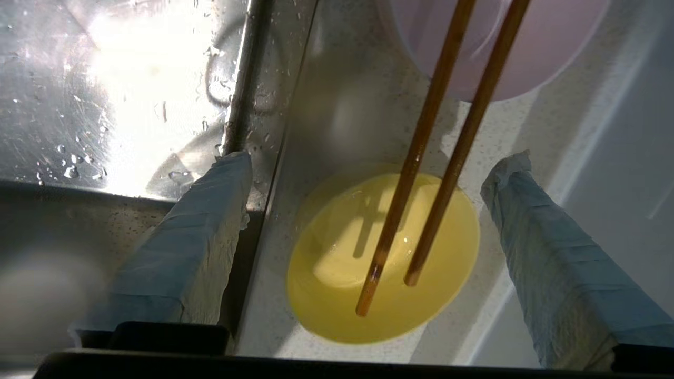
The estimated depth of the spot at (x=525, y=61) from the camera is 176 mm.
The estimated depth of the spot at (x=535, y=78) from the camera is 171 mm.
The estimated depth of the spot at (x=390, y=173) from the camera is 210 mm.
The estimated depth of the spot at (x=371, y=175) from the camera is 209 mm.
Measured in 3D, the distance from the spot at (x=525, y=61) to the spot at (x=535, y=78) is 11 mm.
